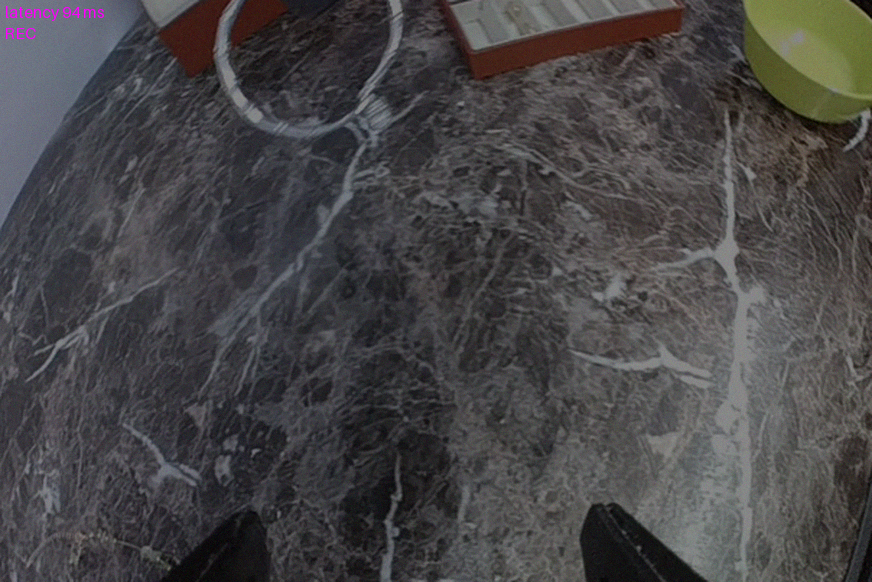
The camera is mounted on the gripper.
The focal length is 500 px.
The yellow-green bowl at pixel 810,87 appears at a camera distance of 8.0 inches.
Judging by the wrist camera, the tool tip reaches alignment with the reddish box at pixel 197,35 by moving up.
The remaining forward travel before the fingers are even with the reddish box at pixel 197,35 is 13.1 inches.
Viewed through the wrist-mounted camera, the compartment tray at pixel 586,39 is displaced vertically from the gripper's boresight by 4.4 inches up.
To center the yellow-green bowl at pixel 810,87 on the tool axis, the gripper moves 8.6 inches right and 4.0 inches up.
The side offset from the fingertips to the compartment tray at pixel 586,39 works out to 4.2 inches right.
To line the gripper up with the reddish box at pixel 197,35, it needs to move 7.2 inches left.
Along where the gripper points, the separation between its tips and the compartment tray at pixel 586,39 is 10.3 inches.
